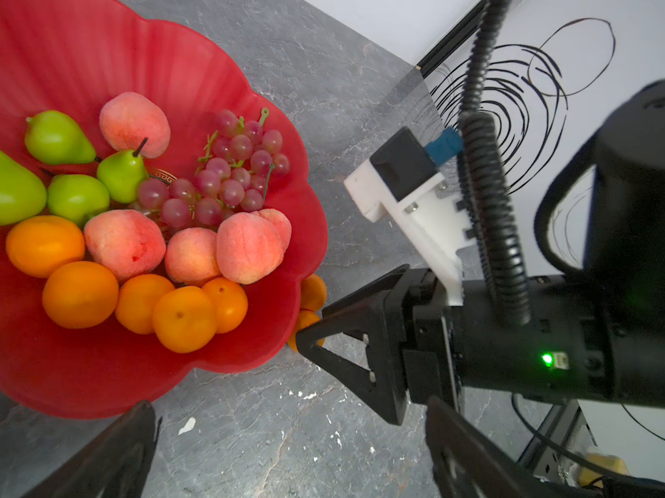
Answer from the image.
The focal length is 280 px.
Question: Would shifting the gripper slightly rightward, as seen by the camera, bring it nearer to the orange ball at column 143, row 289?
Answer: no

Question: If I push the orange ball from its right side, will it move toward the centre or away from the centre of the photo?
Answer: away from the centre

